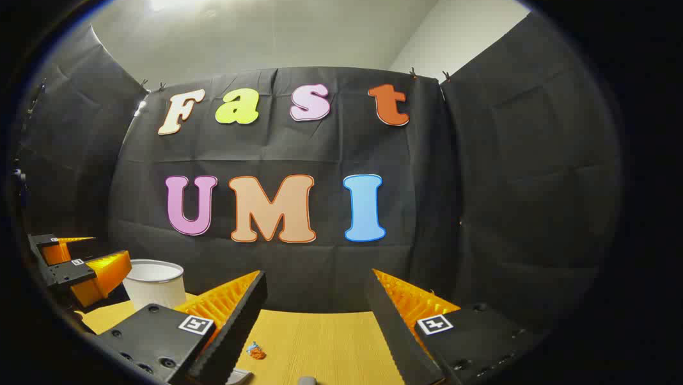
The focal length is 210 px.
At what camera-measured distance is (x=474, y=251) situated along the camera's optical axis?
72.9 centimetres

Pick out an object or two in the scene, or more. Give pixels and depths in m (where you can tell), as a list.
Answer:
- desk (330, 340): 0.473 m
- dustpan (238, 377)
- trash (256, 352): 0.342 m

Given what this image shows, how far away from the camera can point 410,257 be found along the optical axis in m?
0.778

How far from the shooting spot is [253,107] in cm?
89.6

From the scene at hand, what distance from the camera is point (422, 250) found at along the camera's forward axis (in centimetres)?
79.0

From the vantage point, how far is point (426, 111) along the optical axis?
3.074 ft

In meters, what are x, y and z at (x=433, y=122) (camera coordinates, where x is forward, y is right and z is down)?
(0.926, 0.466, -0.389)

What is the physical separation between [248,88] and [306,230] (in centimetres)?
89.4

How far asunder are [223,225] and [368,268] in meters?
0.610

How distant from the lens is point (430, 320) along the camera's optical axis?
2.83 inches

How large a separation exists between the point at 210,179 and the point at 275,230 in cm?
39.0

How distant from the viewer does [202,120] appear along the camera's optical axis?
2.852 feet

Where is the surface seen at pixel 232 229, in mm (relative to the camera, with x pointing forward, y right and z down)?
(748, -431, 166)

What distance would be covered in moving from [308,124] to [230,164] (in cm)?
39.5

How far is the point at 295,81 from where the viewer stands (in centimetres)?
95.6
